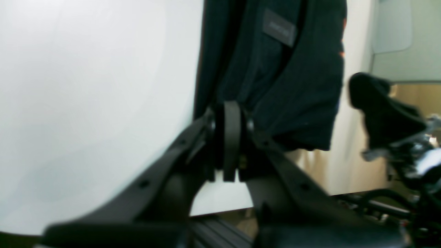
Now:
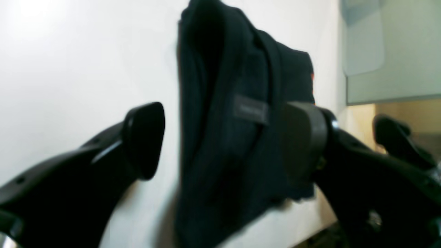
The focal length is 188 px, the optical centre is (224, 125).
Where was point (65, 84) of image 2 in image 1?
out of view
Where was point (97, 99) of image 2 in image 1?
out of view
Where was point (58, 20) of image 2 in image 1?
out of view
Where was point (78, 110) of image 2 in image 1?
out of view
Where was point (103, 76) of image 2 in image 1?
out of view
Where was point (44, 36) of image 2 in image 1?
out of view
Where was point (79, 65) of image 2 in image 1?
out of view
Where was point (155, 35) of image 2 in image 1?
out of view
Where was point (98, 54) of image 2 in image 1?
out of view
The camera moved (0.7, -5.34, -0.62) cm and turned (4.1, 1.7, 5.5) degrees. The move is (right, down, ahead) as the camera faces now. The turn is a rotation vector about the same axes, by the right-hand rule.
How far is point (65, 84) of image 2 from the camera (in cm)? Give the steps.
Same point in image 1: out of view, so can't triangulate
Depth ≈ 11.3 cm
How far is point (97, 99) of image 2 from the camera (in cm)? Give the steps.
Same point in image 1: out of view, so can't triangulate
Depth ≈ 12.5 cm
